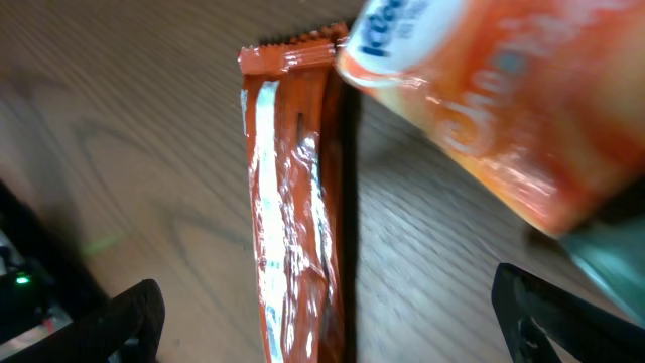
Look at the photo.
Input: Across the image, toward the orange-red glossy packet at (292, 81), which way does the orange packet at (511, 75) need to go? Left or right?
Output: Left.
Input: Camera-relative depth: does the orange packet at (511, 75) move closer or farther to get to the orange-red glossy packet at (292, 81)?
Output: Farther.
